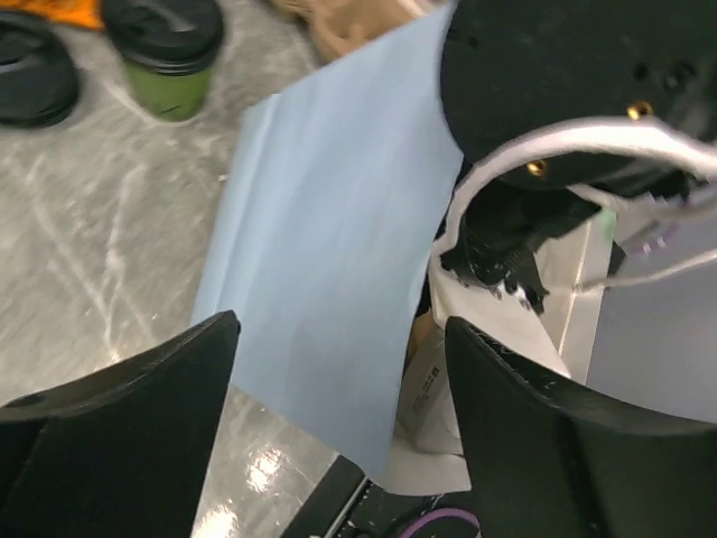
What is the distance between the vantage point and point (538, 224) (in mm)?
175

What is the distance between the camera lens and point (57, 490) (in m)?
0.063

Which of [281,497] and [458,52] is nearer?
[458,52]

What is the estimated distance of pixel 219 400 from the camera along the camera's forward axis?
0.432 ft

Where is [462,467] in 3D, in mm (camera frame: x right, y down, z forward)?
(39, 73, 162)

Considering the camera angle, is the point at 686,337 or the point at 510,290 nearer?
the point at 510,290

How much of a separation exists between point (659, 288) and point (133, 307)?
0.636 metres

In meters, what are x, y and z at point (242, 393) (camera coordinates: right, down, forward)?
(-0.100, 0.107, 0.384)

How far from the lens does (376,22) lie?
1.540 ft

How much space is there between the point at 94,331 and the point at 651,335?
63.2 centimetres

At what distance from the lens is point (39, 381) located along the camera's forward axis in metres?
0.335

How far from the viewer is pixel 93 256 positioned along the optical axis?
366 mm

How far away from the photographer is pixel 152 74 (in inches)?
12.48

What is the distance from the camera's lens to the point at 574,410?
72 millimetres

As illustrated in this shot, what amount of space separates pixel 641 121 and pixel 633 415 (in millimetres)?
55

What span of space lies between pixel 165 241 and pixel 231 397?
0.149 metres

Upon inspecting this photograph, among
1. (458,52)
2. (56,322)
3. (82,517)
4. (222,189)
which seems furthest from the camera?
(222,189)

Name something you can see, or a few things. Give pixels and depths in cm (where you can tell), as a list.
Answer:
- bag (326, 248)
- worktop (91, 248): 36.7 cm
- coffee (169, 57): 30.9 cm
